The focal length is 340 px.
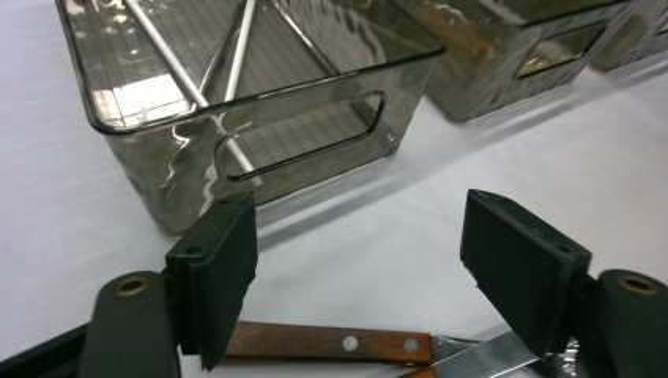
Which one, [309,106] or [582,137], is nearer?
[309,106]

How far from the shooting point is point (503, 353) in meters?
0.155

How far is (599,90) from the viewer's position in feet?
0.981

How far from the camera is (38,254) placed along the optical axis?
0.159 m

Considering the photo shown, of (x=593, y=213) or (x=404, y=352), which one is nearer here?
(x=404, y=352)

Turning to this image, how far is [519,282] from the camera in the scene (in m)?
0.080

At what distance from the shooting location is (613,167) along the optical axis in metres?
0.244

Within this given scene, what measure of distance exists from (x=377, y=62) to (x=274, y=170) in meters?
0.101

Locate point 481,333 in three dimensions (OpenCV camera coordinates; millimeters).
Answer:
(71, 70, 165)

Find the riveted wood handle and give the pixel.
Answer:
(331, 345)

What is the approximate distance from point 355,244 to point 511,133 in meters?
0.155

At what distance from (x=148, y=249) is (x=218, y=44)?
172 mm

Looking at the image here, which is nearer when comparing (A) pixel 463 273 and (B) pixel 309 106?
(B) pixel 309 106

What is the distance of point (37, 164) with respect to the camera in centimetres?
18.7

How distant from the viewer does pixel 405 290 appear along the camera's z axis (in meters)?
0.172

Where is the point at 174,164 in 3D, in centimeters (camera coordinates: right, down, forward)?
(-6.1, -1.0, 13.1)

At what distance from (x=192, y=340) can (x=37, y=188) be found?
17.2 centimetres

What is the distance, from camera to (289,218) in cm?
18.8
